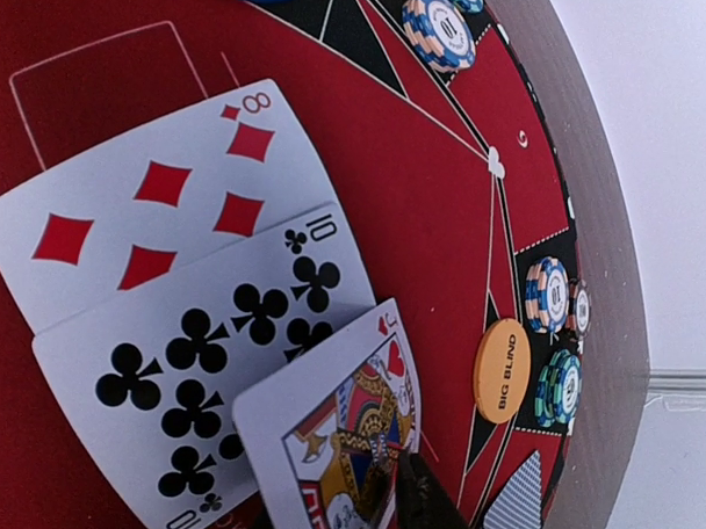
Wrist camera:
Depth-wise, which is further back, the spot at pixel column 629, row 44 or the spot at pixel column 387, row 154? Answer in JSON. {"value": "spot at pixel column 629, row 44"}
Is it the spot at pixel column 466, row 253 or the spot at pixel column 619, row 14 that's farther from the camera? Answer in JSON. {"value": "spot at pixel column 619, row 14"}
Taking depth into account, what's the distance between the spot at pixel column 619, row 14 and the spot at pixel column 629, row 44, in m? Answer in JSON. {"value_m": 0.036}
